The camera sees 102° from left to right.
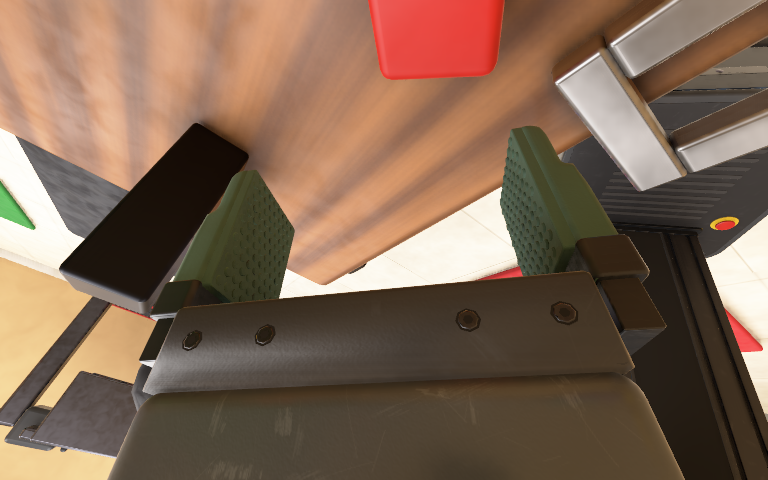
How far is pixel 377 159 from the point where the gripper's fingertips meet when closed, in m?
0.10

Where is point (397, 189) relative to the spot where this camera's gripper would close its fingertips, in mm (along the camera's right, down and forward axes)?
(10, -17, 112)

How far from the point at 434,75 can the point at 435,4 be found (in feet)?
0.08

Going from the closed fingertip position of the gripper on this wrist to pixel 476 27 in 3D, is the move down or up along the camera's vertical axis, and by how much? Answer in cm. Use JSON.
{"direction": "up", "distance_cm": 4.8}

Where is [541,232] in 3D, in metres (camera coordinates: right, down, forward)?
(0.045, -0.002, 0.089)

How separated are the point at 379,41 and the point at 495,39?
41 millimetres

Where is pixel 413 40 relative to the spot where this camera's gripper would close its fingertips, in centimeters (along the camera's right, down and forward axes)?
(1.0, -4.9, -1.9)

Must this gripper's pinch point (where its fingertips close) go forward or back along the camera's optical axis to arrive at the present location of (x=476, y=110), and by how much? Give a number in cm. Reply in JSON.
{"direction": "forward", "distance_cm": 4.4}

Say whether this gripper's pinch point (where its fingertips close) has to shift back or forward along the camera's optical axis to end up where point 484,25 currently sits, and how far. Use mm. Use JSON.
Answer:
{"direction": "back", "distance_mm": 27}

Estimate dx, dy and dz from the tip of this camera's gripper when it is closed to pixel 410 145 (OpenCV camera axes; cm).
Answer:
(1.7, -4.0, 7.5)

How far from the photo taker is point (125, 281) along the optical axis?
0.18 metres

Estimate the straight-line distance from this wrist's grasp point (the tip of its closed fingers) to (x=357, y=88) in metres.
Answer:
0.08

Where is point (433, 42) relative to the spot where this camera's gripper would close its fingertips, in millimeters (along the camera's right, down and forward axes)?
(17, -48, -20)

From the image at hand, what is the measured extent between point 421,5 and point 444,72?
0.076ft

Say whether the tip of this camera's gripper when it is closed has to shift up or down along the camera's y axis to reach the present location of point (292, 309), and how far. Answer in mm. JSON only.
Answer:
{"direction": "down", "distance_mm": 37}

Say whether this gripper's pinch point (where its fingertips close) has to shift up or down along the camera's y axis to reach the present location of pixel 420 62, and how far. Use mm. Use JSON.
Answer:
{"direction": "up", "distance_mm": 44}

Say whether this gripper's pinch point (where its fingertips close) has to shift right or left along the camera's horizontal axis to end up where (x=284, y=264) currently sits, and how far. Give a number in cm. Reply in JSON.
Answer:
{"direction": "left", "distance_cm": 4.4}

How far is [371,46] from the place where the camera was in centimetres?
16.0

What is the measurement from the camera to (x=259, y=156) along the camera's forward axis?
24.8cm

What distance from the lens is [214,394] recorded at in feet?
0.20
